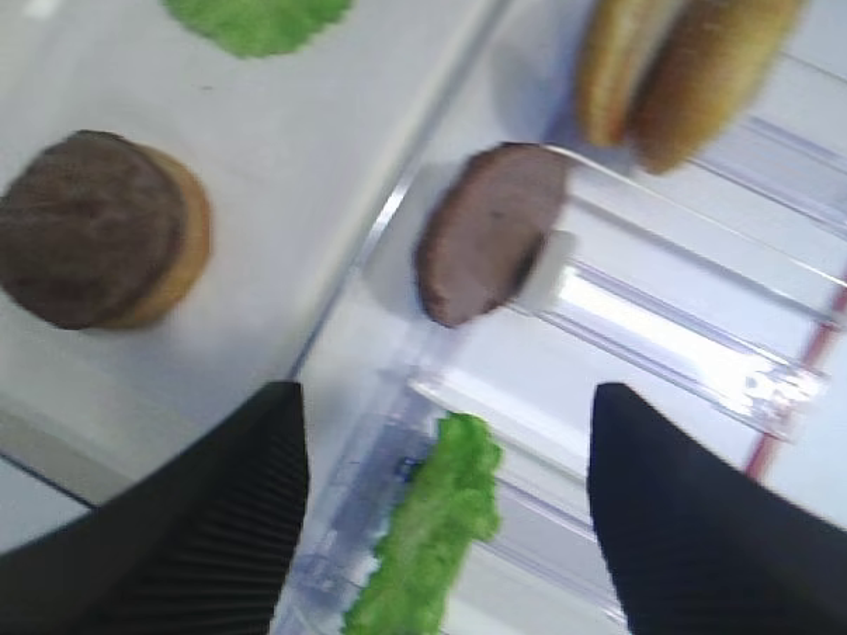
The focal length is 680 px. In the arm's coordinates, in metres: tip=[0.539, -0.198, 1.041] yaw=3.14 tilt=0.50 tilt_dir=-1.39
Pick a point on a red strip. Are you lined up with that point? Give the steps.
Red strip: at (822, 340)
Where the gripper would land: (493, 375)
Offset right in the picture ~ 0.163 m
Offset up in the picture ~ 0.018 m
Picture right, in the arm's axes = (cos(yaw), sin(yaw)) = (cos(3.14), sin(3.14)) = (-1.000, 0.002)
Picture up, in the arm's axes = (-sin(yaw), cos(yaw)) = (-0.002, -1.000)
Move = offset right * picture right + offset up * picture up = 0.163 * (-1.000, 0.002) + 0.018 * (-0.002, -1.000) = (-0.163, -0.018) m
Target = tip + move = (0.539, -0.198) + (-0.163, -0.018) = (0.376, -0.216) m
Length of the move = sqrt((-0.163)**2 + (-0.018)**2) = 0.164 m
Lined up (within 0.02 m)? 0.164 >= 0.02, so no
